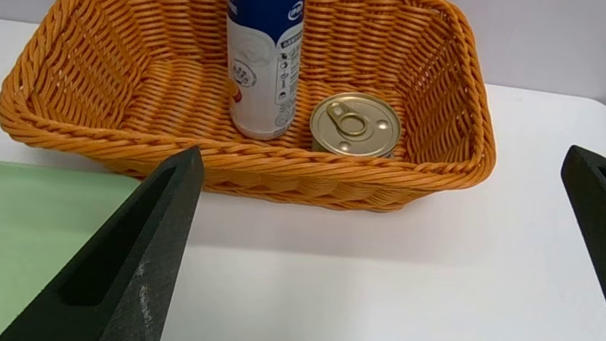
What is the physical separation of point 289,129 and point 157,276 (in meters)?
0.307

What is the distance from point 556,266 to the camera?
35.2 cm

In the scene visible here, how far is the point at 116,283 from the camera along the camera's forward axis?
82 millimetres

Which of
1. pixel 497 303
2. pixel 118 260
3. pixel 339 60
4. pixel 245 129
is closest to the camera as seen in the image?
pixel 118 260

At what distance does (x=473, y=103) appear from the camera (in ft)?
1.027

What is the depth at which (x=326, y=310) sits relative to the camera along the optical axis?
31.5 centimetres

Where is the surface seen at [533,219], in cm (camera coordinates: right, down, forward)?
(19.2, 4.1, 37.9)

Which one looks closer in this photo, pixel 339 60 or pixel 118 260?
pixel 118 260

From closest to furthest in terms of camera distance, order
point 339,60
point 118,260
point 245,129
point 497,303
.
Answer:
point 118,260
point 497,303
point 245,129
point 339,60

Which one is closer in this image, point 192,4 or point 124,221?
point 124,221

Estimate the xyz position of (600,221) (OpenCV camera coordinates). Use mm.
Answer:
(67, 11, 101)

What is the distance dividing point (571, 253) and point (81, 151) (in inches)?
14.06

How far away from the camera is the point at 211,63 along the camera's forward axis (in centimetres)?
43.0

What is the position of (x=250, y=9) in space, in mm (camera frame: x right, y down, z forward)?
(-30, -95, 285)

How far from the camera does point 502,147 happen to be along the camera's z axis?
0.427 meters

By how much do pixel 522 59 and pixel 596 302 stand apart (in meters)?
0.234

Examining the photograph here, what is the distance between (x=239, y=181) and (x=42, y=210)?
0.139 metres

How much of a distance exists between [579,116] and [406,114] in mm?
195

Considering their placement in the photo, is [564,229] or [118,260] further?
[564,229]

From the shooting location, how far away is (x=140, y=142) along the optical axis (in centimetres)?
27.4

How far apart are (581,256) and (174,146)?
1.042ft

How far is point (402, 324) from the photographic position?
12.32 inches

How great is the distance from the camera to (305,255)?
342 millimetres
